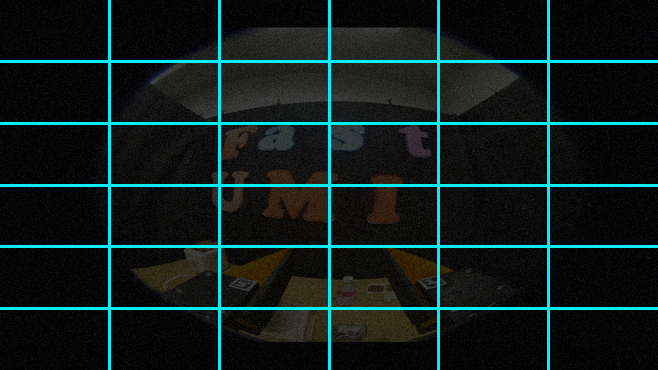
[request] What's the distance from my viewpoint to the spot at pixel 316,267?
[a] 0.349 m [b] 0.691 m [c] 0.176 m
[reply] b
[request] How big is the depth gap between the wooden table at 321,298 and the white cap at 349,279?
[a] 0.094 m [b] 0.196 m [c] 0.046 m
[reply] a
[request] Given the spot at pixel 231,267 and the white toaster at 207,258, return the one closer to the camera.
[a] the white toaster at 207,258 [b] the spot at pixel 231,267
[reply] a
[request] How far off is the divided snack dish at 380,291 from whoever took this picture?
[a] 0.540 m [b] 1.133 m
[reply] a
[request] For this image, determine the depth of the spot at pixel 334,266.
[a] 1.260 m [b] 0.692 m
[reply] b
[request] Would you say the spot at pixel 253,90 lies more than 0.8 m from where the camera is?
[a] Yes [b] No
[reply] a
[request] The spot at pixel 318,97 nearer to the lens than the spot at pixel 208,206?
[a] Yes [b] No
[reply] b
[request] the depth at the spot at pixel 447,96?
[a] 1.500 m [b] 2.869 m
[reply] a
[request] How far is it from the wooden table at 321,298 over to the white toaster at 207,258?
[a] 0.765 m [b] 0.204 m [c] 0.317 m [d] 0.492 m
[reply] d
